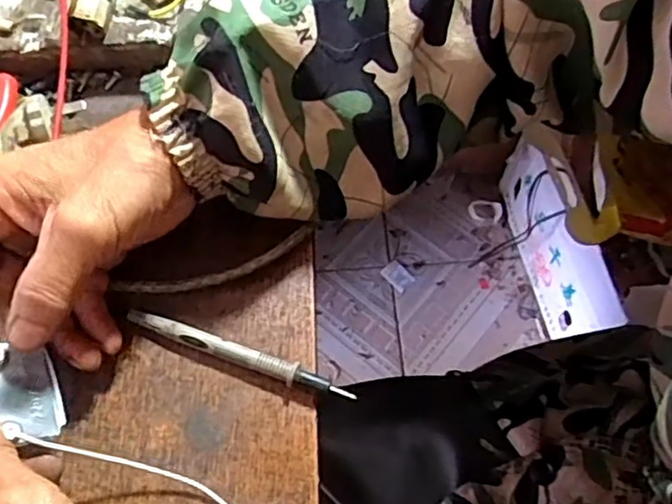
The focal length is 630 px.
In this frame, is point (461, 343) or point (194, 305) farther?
point (461, 343)

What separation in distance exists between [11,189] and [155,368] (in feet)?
0.37

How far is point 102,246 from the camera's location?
26.9cm

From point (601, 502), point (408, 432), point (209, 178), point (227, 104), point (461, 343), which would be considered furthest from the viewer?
point (461, 343)

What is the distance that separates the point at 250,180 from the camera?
0.997ft

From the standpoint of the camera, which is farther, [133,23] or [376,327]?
[376,327]

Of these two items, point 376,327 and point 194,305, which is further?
point 376,327

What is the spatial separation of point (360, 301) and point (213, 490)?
34.85 inches

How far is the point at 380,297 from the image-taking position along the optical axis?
1182mm

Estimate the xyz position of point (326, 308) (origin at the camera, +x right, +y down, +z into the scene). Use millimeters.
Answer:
(-18, 106, 1177)

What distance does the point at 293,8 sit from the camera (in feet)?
0.92

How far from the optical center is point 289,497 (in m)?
0.30

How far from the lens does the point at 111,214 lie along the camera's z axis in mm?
268

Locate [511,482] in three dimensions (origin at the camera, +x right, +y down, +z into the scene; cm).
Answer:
(14.3, 18.8, 52.1)

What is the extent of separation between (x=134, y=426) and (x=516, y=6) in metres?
0.28

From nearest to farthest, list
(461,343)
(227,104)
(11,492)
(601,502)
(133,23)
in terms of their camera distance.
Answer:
(11,492) < (227,104) < (133,23) < (601,502) < (461,343)

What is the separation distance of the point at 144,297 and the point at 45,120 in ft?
0.38

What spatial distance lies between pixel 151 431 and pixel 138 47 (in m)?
0.22

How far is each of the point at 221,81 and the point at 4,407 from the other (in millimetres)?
173

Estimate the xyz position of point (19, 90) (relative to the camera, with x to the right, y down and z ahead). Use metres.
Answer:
(-0.195, -0.100, 0.387)

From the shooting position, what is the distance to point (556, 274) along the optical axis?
1037 mm

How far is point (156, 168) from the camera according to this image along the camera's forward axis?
281mm

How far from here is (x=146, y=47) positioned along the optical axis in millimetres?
378
